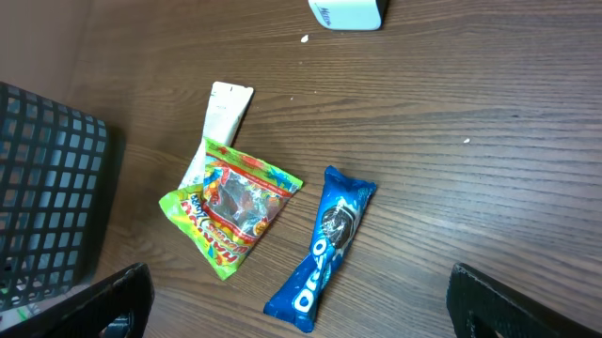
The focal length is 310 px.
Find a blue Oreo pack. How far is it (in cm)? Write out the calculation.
Pixel: (292, 305)
Opposite edges: (287, 320), (351, 178)
Span in the image = √((351 - 287)² + (320 - 178)²) = 156 px
Physical span ≈ 17.2 cm
Depth = focal length × physical span / span in the image = 310 × 17.2 / 156 = 34.2 cm
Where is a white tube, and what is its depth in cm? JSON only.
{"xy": [230, 95], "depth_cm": 47.3}
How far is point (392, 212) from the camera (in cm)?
33.4
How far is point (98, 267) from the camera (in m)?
0.62
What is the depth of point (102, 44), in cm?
77.9
